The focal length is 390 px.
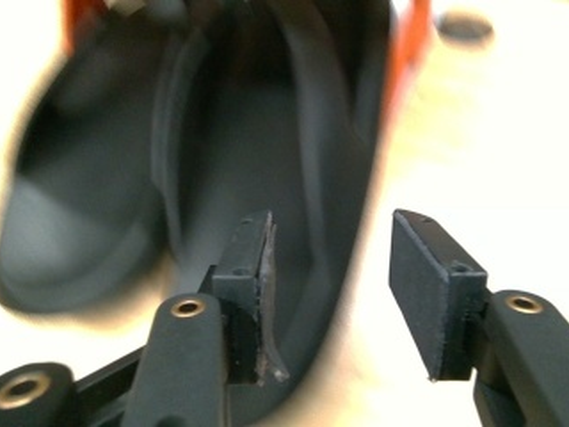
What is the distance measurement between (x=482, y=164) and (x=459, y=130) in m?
0.032

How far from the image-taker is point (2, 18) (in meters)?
0.372

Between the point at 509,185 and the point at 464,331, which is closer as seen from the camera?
the point at 464,331

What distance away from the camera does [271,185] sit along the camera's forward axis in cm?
19.8

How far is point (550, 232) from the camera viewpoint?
21.5cm

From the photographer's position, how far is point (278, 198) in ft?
0.637

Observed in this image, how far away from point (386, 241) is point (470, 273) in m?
0.152

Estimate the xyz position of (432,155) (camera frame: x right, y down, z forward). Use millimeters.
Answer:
(98, -38, 251)

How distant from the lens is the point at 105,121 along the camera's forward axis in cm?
23.7

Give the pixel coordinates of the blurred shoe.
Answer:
(281, 134)

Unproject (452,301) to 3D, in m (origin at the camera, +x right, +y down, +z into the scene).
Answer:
(0.032, 0.016, 0.071)

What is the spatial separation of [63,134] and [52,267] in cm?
8.3

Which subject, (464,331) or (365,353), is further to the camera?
(365,353)

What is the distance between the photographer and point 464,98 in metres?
0.277

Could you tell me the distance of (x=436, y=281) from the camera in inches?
2.90

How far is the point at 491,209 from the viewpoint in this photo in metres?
0.226

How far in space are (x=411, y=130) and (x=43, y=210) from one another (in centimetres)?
23.1

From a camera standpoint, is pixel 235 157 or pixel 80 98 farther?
pixel 80 98
